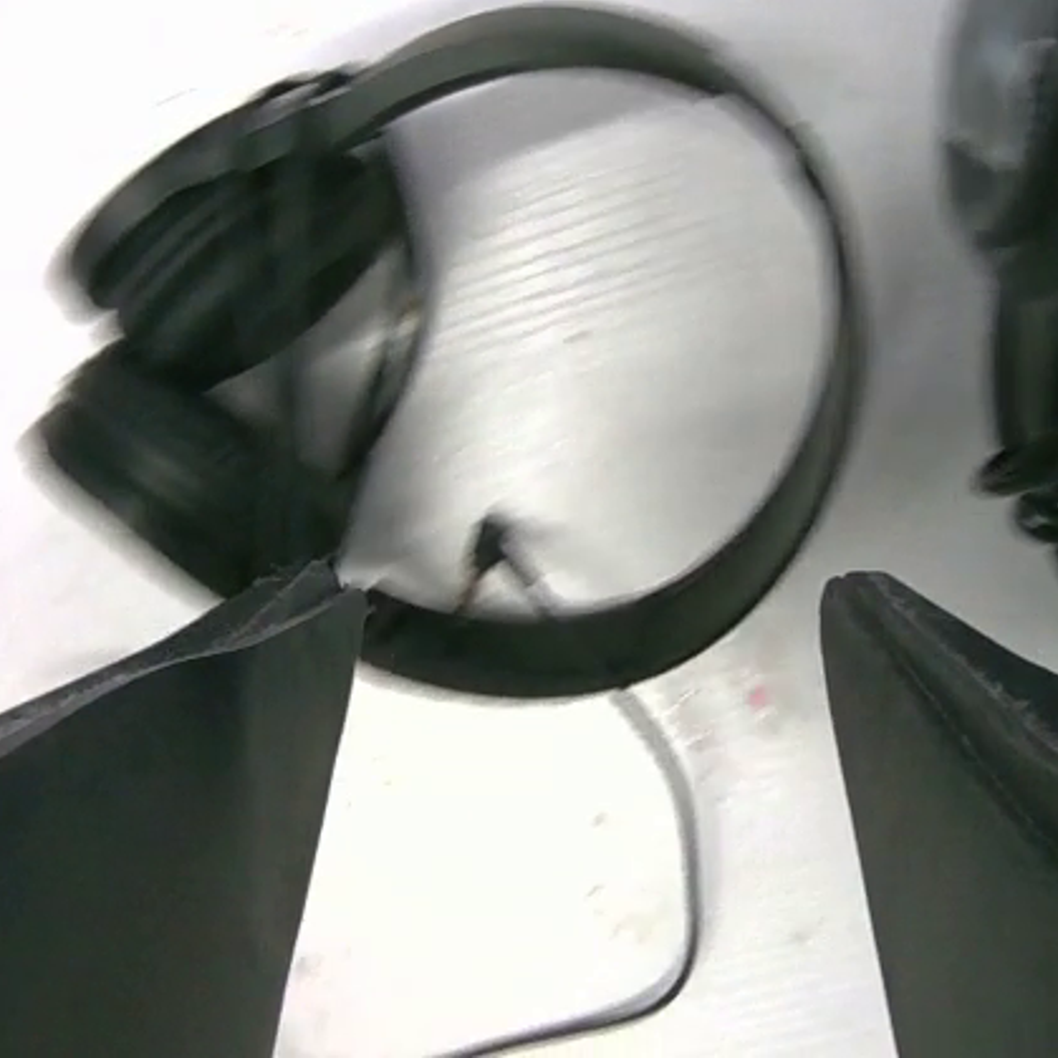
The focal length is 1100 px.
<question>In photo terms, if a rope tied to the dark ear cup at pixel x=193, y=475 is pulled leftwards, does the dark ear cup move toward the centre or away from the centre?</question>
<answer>Away from the centre</answer>
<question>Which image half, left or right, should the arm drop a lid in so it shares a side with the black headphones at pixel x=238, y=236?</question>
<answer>Left</answer>
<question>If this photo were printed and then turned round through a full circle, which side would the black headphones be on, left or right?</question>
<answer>Left</answer>
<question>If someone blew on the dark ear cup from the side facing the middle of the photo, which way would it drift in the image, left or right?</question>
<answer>Left</answer>
